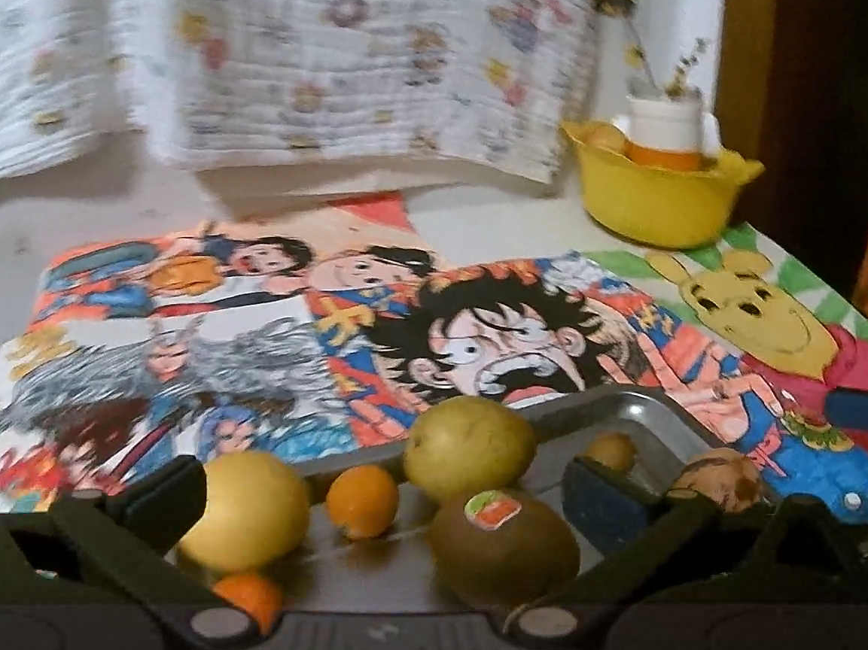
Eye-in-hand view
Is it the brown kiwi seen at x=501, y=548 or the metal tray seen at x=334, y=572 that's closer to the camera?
the brown kiwi
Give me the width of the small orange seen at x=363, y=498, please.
about 1.4 inches
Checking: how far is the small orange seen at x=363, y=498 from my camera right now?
about 9.7 inches
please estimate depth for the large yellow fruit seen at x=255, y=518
about 8.6 inches
